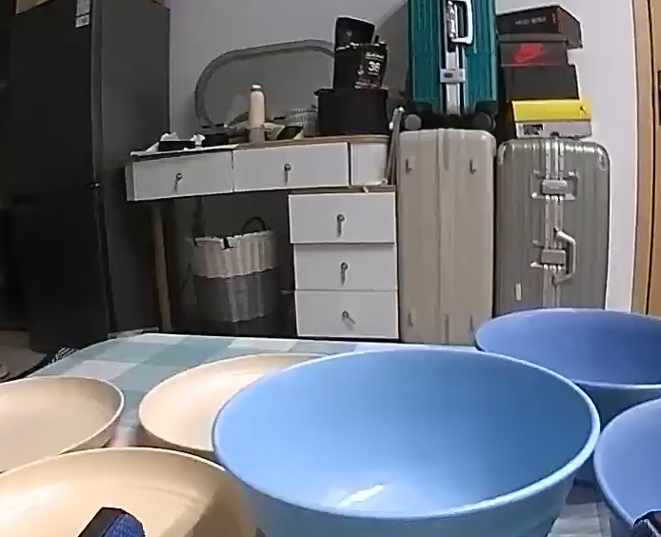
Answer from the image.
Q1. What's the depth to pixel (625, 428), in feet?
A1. 0.7 ft

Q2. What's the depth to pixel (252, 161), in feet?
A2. 6.2 ft

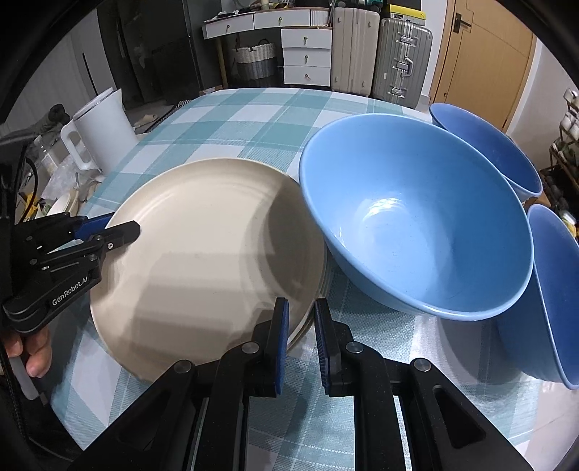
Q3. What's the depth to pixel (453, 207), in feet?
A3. 0.5 ft

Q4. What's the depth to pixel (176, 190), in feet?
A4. 0.6 ft

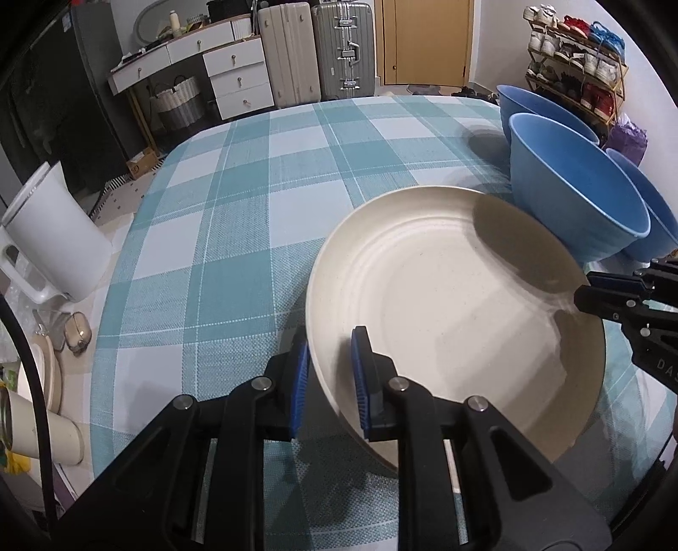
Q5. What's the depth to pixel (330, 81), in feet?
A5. 4.3 ft

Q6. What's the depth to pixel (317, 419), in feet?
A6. 0.4 ft

